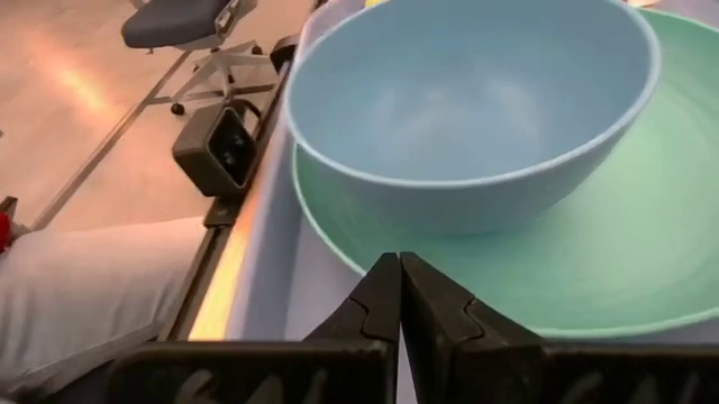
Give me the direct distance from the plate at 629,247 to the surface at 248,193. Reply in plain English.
Approximately 22.1 centimeters.
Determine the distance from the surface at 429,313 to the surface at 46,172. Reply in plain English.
My estimate is 255.3 centimeters.
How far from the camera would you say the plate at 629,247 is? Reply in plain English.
16.7 centimeters.
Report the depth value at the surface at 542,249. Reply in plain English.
I'd estimate 17.7 centimeters.
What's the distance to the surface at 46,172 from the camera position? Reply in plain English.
195.0 centimeters.
